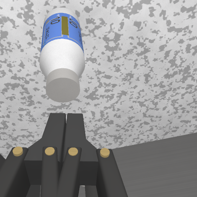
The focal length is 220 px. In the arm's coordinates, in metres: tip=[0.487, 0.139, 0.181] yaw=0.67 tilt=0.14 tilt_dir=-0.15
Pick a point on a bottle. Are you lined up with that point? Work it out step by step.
Bottle: pixel (62, 55)
Spot straight below the gripper: (63, 5)
Gap right in the picture ≈ -0.003 m
Gap up in the picture ≈ -0.007 m
Picture right, in the arm's axes = (cos(yaw), sin(yaw)) = (cos(0.67), sin(0.67)) = (0.784, 0.621)
Picture up, in the arm's axes = (-sin(yaw), cos(yaw)) = (-0.621, 0.784)
Move = gap right * picture right + gap up * picture up = -0.003 * (0.784, 0.621) + (-0.007) * (-0.621, 0.784) = (0.002, -0.007) m
Goal = tip + move = (0.487, 0.139) + (0.002, -0.007) = (0.489, 0.132) m
Length of the move = sqrt(0.002^2 + (-0.007)^2) = 0.007 m
Lined up (within 0.02 m)? 0.007 < 0.02, so yes
